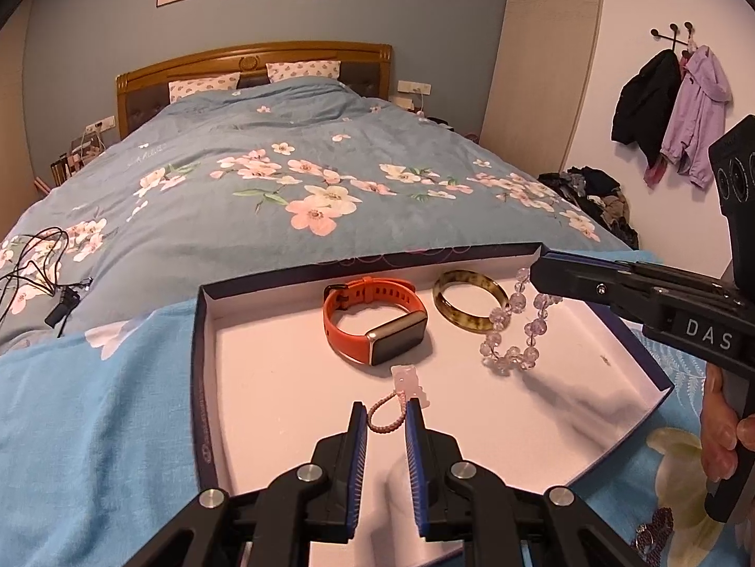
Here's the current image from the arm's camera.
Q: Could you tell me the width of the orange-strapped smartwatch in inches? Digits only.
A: 2.4
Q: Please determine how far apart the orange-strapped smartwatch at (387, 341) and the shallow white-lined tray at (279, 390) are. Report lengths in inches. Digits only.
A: 2.7
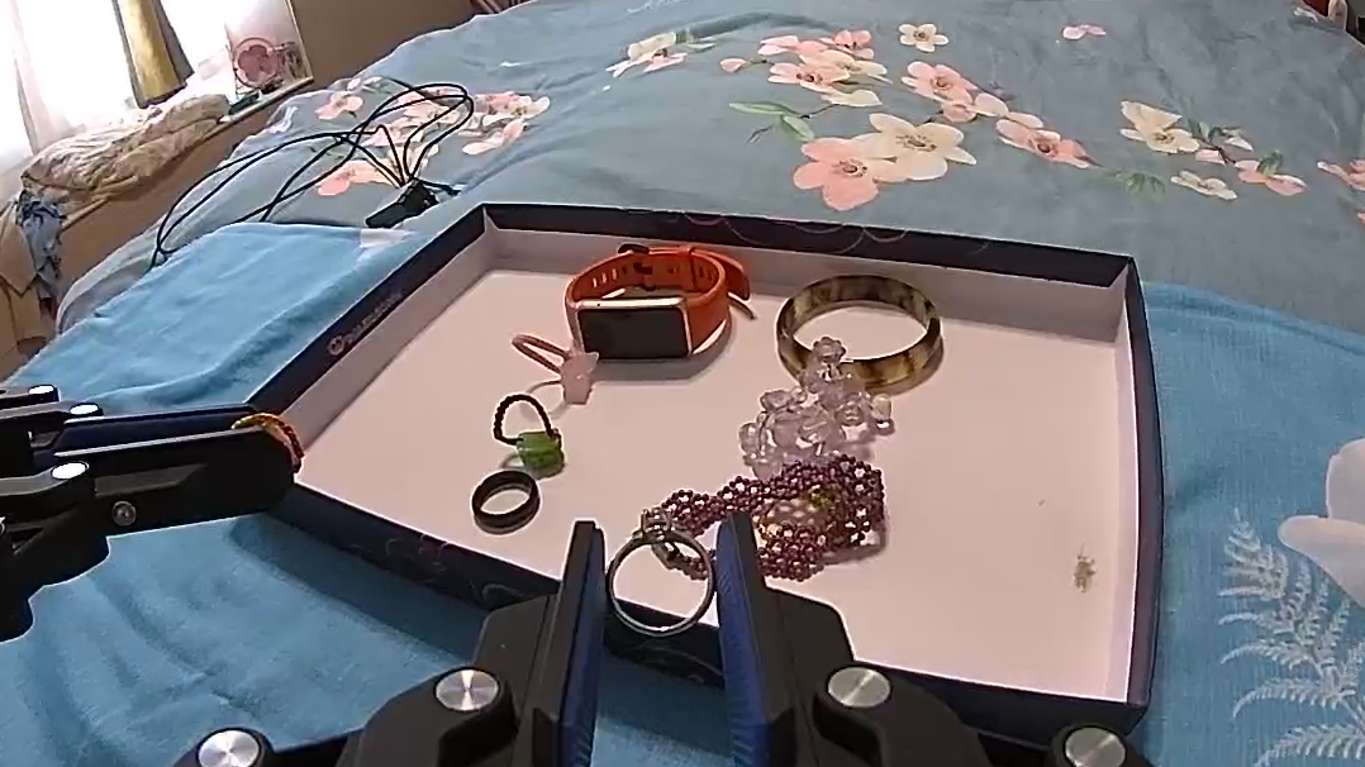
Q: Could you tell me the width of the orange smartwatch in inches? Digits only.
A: 2.4
